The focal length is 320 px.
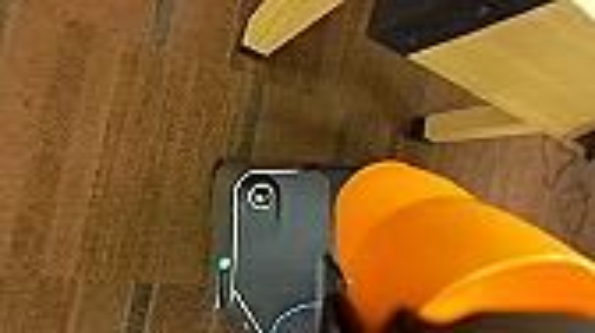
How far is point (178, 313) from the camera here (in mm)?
867

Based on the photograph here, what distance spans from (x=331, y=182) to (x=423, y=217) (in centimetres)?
65.3

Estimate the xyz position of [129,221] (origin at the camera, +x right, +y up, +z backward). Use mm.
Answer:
(-429, -140, -820)

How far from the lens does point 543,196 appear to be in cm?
152.0

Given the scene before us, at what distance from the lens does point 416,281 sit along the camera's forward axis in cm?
10.9

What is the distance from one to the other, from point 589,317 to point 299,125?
0.92 m

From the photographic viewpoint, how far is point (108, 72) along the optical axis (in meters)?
0.80

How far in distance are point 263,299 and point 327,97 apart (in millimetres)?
659

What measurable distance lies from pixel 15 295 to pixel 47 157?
324 millimetres

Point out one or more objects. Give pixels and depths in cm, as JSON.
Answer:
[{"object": "orange bowl", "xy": [444, 249], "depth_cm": 11.1}]

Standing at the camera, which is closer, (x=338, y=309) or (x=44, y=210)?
(x=338, y=309)

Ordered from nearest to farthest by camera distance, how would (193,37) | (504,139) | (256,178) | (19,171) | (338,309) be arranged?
1. (338,309)
2. (256,178)
3. (19,171)
4. (193,37)
5. (504,139)

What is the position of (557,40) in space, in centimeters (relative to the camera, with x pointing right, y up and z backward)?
(24.0, 11.6, -29.6)

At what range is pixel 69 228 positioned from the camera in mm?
773

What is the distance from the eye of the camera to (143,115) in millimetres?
832

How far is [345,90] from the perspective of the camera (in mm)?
1075

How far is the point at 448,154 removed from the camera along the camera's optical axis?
1.27 m

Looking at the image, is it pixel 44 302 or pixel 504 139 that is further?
pixel 504 139
